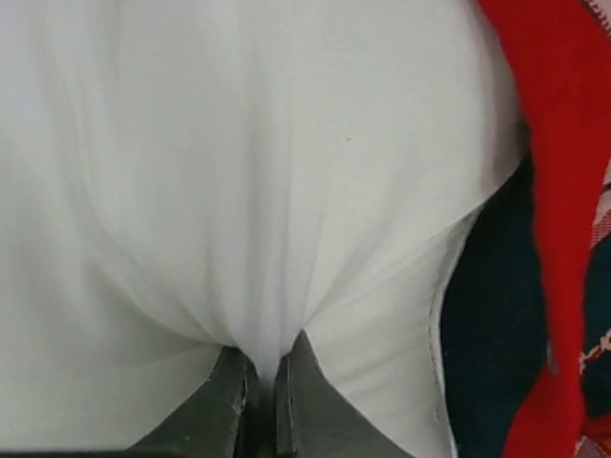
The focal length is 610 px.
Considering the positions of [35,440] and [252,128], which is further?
[35,440]

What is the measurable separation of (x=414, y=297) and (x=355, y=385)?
0.027 meters

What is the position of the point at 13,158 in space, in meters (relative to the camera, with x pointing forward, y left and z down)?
(0.143, 0.070, -0.017)

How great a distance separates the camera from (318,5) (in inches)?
5.36

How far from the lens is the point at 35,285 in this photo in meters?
0.150

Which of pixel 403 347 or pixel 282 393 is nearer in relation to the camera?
pixel 282 393

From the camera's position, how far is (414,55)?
0.142m

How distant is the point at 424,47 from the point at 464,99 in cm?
1.5

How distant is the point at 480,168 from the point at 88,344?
10.7 centimetres

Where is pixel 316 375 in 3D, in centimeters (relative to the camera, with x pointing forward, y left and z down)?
(11.1, -0.2, 2.7)

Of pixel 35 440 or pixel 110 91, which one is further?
pixel 35 440

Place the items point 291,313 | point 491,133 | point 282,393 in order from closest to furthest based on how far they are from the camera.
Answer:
point 282,393 < point 291,313 < point 491,133

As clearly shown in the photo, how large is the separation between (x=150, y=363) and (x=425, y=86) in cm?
9.6

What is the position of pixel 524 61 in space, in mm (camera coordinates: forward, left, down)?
(143, -50, -38)

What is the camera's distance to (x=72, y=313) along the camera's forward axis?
0.150m

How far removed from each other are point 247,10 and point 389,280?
69mm

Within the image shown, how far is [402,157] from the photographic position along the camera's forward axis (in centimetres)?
14.1

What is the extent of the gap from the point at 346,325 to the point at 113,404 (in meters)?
0.066

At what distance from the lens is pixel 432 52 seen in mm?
143

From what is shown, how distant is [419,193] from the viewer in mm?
144

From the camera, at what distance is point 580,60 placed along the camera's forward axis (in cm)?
14.5

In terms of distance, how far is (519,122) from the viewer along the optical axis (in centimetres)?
15.3

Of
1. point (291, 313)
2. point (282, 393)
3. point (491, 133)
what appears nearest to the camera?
point (282, 393)
